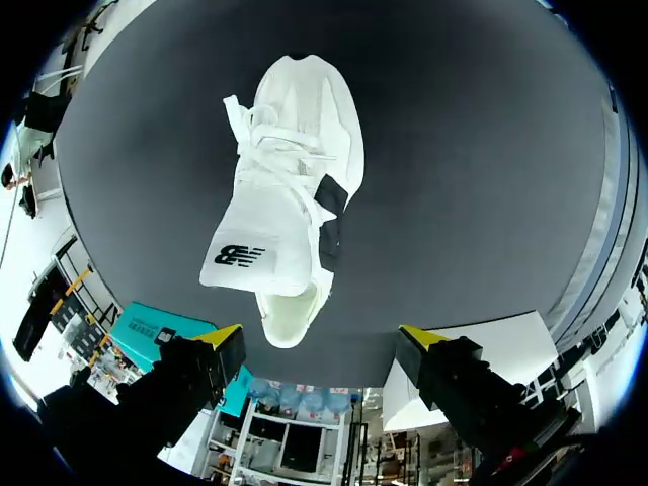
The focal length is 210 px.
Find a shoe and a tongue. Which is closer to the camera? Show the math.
Shoe: pixel (300, 167), depth ≈ 14.4 cm
Tongue: pixel (259, 247), depth ≈ 10.5 cm
Compare the depths: 10.5 < 14.4
Answer: tongue
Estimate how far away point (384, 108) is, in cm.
17.7
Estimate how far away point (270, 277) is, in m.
0.099
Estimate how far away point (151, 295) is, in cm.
42.8
